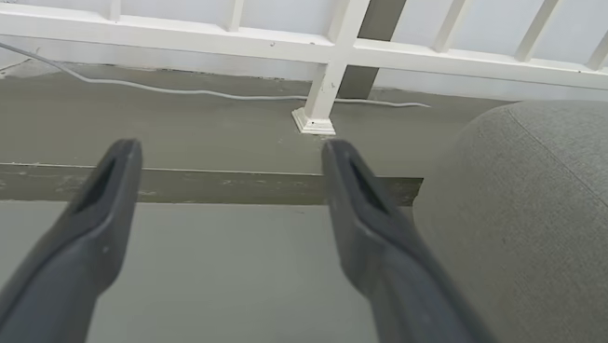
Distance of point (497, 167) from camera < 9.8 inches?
no

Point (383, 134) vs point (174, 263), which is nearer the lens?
point (174, 263)

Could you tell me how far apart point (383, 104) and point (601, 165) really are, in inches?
roughly 22.1 inches

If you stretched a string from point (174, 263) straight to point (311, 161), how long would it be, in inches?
roughly 11.6 inches

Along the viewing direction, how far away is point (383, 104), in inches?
roughly 41.5 inches

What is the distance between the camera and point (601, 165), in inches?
roughly 20.7 inches

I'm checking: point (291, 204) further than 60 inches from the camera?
no

